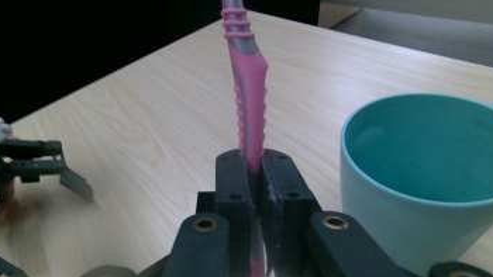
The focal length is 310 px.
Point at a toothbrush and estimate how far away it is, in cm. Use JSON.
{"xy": [248, 108], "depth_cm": 9.5}
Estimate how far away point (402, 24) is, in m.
1.83
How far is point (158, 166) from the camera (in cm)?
34.9
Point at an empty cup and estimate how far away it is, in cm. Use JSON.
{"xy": [433, 179], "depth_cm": 20.9}
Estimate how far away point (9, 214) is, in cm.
34.5
